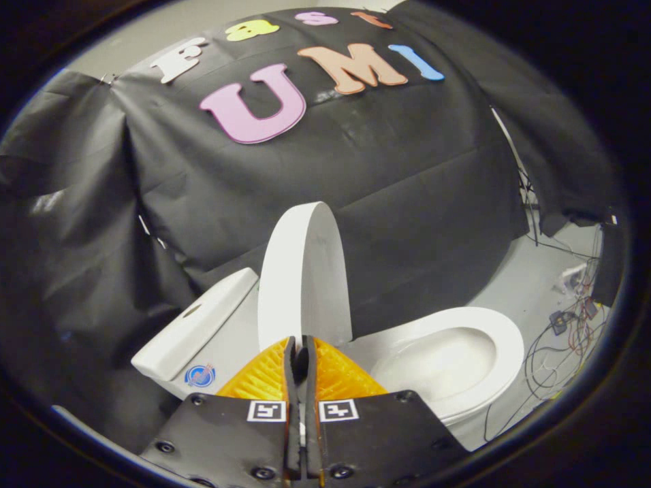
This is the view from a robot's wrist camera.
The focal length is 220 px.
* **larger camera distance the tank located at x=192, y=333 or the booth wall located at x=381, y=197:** The booth wall
